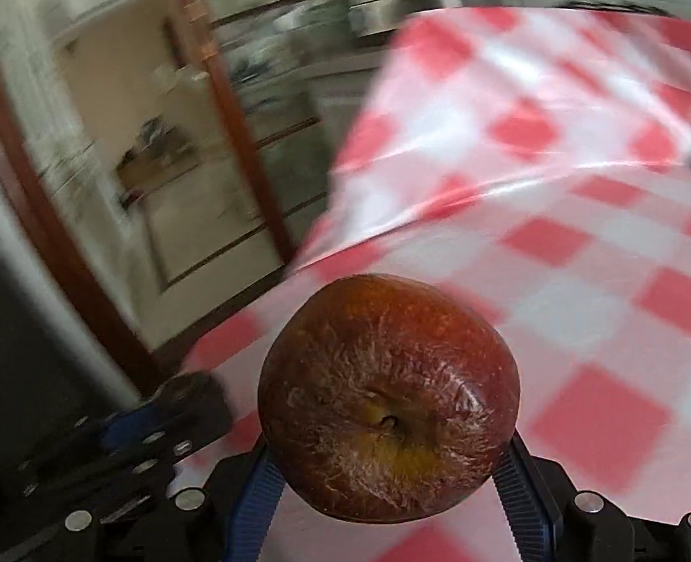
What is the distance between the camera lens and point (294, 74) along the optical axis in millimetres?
1380

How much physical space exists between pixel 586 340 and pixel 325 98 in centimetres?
124.1

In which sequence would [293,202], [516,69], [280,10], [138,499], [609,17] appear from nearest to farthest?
[138,499], [516,69], [609,17], [280,10], [293,202]

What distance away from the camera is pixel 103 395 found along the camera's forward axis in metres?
1.33

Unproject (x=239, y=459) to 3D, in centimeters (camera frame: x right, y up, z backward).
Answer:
(-2.8, -4.4, -9.2)

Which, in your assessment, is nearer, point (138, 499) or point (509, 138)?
point (138, 499)

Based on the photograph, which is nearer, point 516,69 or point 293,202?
point 516,69

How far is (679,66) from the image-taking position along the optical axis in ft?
1.00

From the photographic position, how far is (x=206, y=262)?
217.2cm

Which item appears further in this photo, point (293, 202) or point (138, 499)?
point (293, 202)

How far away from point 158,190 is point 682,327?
460.9cm

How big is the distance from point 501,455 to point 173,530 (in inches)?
3.07

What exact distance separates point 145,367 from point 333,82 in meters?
1.25

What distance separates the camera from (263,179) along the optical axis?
1.47 m

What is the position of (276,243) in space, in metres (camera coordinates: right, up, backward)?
(-0.280, 0.155, -1.611)

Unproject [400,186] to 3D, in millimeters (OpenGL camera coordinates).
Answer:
(44, 77, -319)

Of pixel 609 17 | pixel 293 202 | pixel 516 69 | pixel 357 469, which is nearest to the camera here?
pixel 357 469

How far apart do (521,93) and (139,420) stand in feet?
1.25

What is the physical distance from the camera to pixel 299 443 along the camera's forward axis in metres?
0.09

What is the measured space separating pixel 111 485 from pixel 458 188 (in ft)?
1.04

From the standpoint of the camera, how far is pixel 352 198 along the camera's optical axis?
12.49 inches

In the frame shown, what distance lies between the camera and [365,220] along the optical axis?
31.8 cm

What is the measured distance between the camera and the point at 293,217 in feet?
5.29
